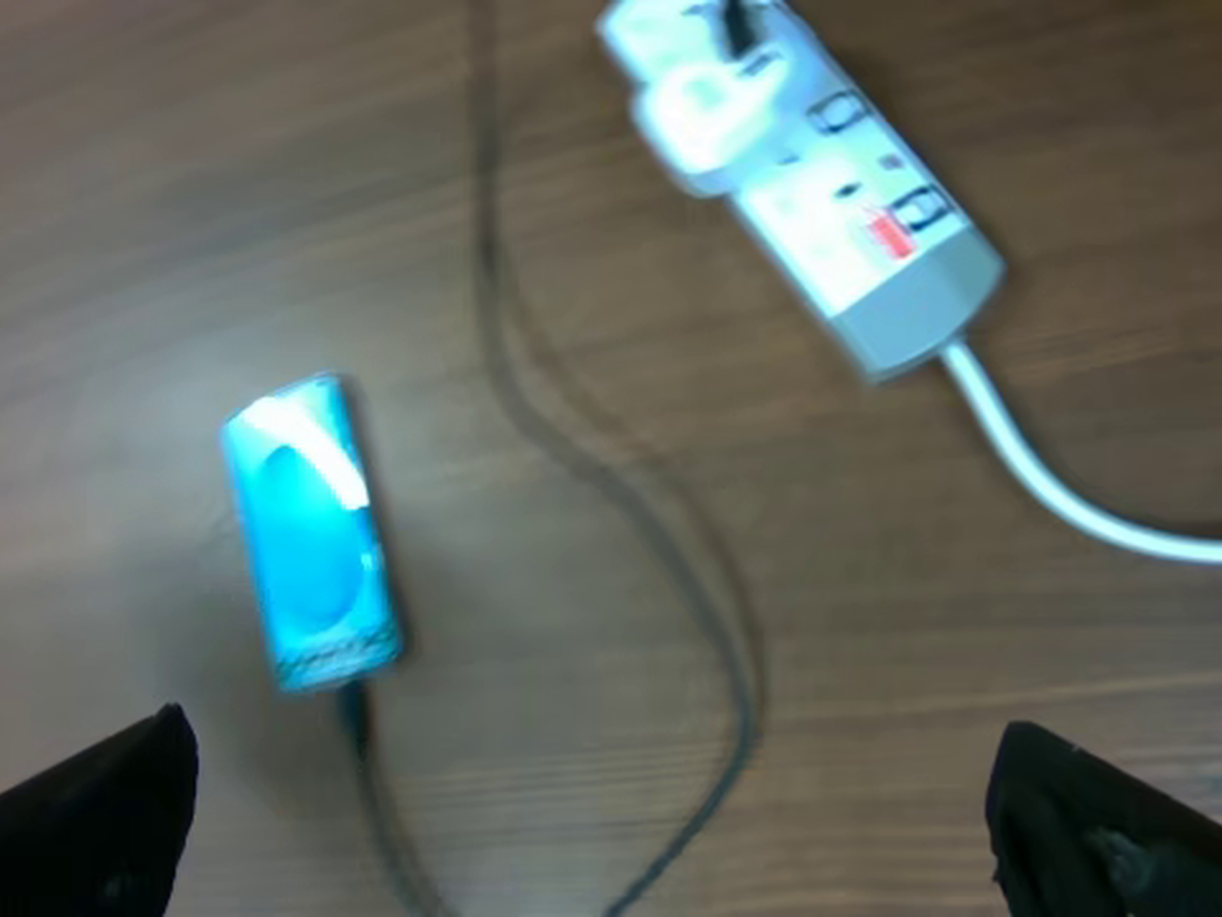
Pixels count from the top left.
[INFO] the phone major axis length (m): 0.149
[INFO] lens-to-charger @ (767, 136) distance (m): 0.326
